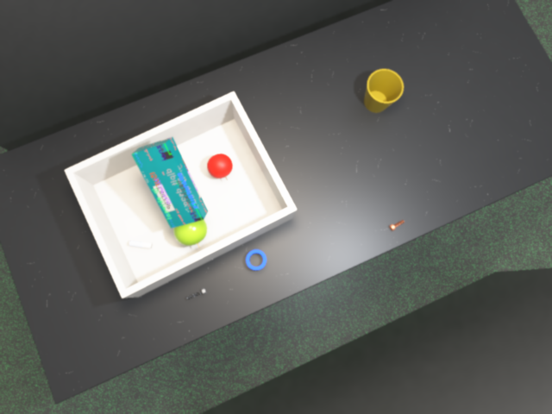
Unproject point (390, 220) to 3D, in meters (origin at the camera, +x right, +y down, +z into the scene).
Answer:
(0.276, 0.032, 1.050)

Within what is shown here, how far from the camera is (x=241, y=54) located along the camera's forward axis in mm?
1341

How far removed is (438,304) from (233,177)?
1.108m

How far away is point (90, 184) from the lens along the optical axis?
1.013 m

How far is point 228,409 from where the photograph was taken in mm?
1587

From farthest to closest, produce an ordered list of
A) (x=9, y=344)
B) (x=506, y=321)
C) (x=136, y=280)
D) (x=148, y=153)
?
(x=9, y=344) → (x=506, y=321) → (x=136, y=280) → (x=148, y=153)

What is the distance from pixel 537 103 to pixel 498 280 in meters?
0.805

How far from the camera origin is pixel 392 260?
1859 millimetres

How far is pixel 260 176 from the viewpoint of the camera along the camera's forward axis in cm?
105.6

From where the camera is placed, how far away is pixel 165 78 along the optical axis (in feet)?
4.199

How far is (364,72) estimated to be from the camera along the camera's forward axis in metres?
1.118

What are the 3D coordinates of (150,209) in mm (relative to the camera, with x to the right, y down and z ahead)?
(-298, 5, 1032)

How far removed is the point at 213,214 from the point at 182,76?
51.4 cm

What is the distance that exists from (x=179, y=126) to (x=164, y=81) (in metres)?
0.399

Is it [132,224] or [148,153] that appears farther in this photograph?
[132,224]

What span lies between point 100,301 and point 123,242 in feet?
0.464

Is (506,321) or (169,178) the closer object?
(169,178)

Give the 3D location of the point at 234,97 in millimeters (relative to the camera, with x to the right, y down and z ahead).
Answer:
(-93, -242, 966)

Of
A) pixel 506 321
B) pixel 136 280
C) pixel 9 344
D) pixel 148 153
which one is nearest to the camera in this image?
pixel 148 153

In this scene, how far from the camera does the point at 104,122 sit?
1.070m

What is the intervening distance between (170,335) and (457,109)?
2.933 ft

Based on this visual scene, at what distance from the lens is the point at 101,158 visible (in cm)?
93.0

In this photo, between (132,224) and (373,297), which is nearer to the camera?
(132,224)
